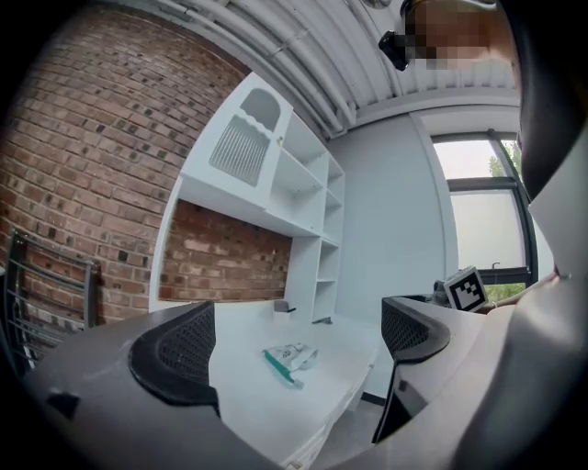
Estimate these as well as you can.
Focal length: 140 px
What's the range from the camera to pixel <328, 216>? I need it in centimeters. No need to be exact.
112 centimeters

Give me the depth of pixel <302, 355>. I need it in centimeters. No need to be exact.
35 centimeters

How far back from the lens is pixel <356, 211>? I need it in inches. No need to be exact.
44 inches

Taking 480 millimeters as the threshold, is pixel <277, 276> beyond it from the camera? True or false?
True

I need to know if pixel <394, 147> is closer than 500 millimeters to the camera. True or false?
False

